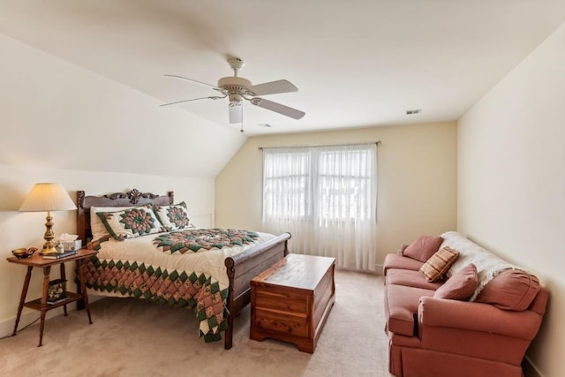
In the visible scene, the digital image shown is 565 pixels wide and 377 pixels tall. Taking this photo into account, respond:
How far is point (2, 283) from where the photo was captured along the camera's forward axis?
8.92ft

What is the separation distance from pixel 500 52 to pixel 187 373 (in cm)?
359

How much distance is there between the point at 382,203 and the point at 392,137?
3.77ft

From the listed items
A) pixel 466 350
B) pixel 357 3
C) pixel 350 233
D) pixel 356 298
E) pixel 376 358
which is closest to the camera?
pixel 357 3

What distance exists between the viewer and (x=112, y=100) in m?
3.03

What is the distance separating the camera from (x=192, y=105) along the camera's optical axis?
147 inches

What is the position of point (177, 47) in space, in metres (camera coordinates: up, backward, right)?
(1.11, -2.18, -0.83)

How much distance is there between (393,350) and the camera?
2143 millimetres

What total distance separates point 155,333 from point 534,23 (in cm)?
400

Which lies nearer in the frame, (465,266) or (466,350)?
(466,350)

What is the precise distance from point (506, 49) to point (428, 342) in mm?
2354

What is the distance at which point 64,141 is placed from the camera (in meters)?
3.00

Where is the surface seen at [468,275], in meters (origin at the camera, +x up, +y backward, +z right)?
(-0.68, -2.19, 1.47)

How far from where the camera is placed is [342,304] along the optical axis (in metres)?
3.51

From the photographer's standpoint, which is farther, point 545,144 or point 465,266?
point 465,266

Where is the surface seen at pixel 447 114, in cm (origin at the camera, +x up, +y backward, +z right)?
(108, -404, 240)

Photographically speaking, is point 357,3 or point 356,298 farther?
point 356,298

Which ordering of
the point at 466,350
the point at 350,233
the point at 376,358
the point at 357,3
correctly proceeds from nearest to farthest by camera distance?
the point at 357,3 < the point at 466,350 < the point at 376,358 < the point at 350,233

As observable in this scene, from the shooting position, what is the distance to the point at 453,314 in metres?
1.98

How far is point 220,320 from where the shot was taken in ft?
8.04

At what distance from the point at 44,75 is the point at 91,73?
36 cm

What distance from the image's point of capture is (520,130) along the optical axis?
2436mm

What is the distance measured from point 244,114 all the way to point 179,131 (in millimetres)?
1067
